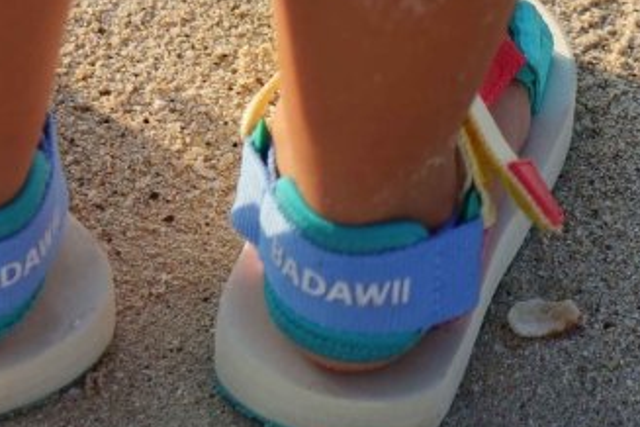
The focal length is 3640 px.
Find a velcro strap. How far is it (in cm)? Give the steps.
Pixel: (357, 273)
Edge pixels: (231, 222), (472, 306)
Apparent span = √((472 − 231)² + (306 − 222)²) = 255 px
Physical span ≈ 6.1 cm
Distance from the camera = focal length × physical span ÷ apparent span = 3640 × 6.1 ÷ 255 = 87.1 cm
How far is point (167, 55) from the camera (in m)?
0.992
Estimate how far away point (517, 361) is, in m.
0.919
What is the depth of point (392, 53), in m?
0.814
